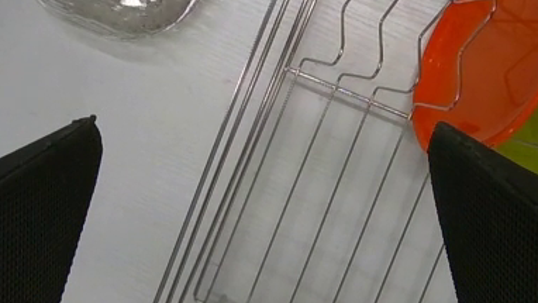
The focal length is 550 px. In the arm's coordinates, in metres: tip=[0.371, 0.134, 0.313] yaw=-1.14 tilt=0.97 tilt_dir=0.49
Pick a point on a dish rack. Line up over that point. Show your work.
Dish rack: at (306, 289)
Going straight down, the gripper lands at: (311, 122)
Gap right in the picture ~ -0.004 m
Gap up in the picture ~ -0.133 m
Picture right, in the arm's axes = (cos(yaw), sin(yaw)) = (cos(-1.14), sin(-1.14)) = (0.418, -0.909)
Picture up, in the arm's axes = (-sin(yaw), cos(yaw)) = (0.909, 0.418)
Move = gap right * picture right + gap up * picture up = -0.004 * (0.418, -0.909) + (-0.133) * (0.909, 0.418) = (-0.123, -0.052) m
Goal = tip + move = (0.371, 0.134) + (-0.123, -0.052) = (0.248, 0.082) m
Distance to move = sqrt((-0.123)**2 + (-0.052)**2) = 0.134 m
Lined up before moving (within 0.02 m)? 0.134 >= 0.02, so no
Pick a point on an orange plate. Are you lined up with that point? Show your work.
Orange plate: at (513, 55)
Going straight down, the gripper lands at: (311, 122)
Gap right in the picture ~ 0.124 m
Gap up in the picture ~ 0.041 m
Picture right, in the arm's axes = (cos(yaw), sin(yaw)) = (cos(-1.14), sin(-1.14)) = (0.418, -0.909)
Picture up, in the arm's axes = (-sin(yaw), cos(yaw)) = (0.909, 0.418)
Move = gap right * picture right + gap up * picture up = 0.124 * (0.418, -0.909) + 0.041 * (0.909, 0.418) = (0.089, -0.096) m
Goal = tip + move = (0.371, 0.134) + (0.089, -0.096) = (0.460, 0.038) m
Distance to move = sqrt(0.089**2 + (-0.096)**2) = 0.131 m
Lined up (within 0.02 m)? 0.131 >= 0.02, so no
